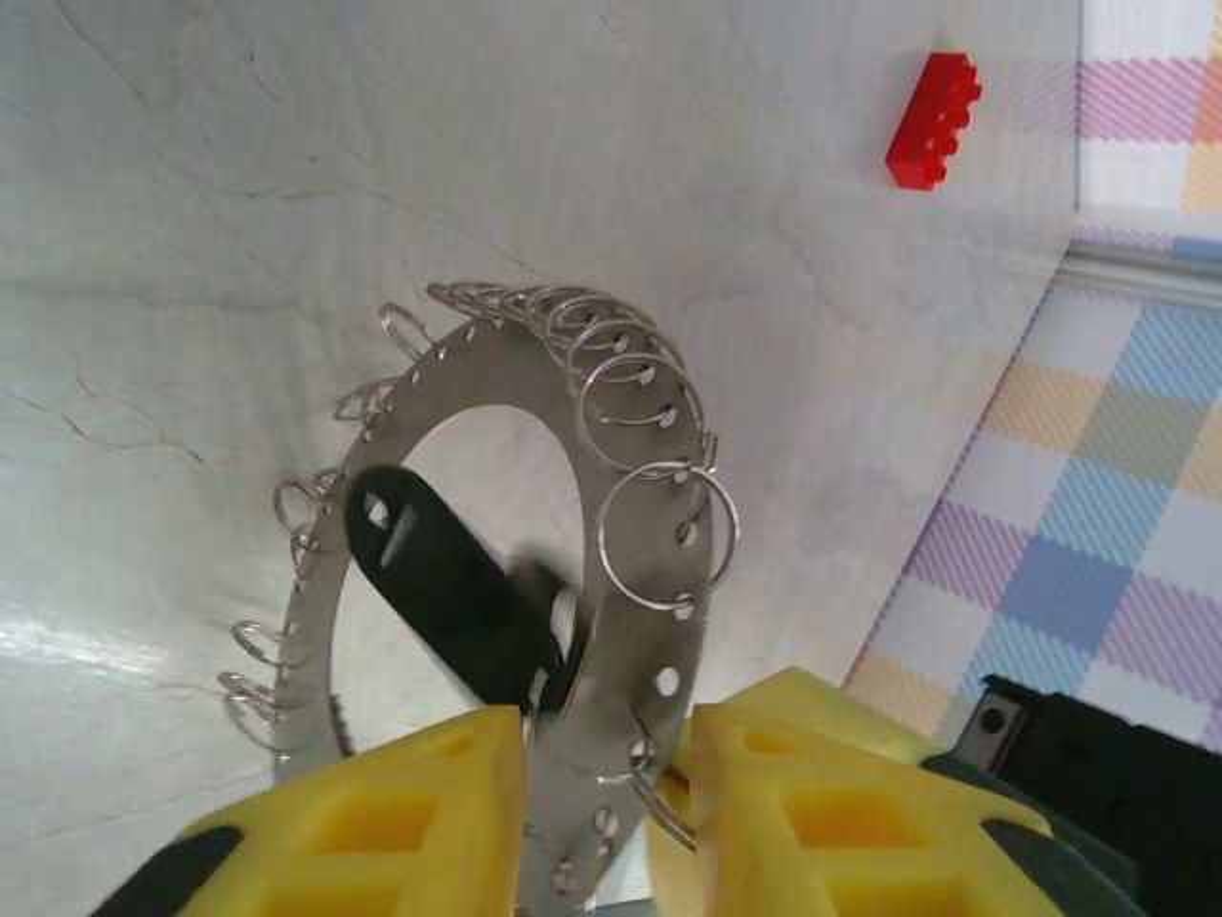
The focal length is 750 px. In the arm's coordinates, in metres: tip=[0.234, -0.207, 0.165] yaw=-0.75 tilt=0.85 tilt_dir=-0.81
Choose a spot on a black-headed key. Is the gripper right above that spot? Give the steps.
Black-headed key: at (449, 595)
Spot straight below the gripper: (138, 417)
Offset right in the image ≈ 0.014 m
Offset up in the image ≈ -0.010 m
Image right, in the arm's axes = (cos(yaw), sin(yaw)) = (cos(-0.75), sin(-0.75)) = (0.732, -0.682)
Image up, in the arm's axes = (-sin(yaw), cos(yaw)) = (0.682, 0.732)
Move = offset right × image right + offset up × image up = 0.014 × (0.732, -0.682) + (-0.010) × (0.682, 0.732) = (0.003, -0.017) m
Target = tip + move = (0.234, -0.207) + (0.003, -0.017) = (0.237, -0.224) m
Length of the move = √(0.003² + (-0.017)²) = 0.017 m
Lined up (within 0.02 m)? 0.017 < 0.02, so yes
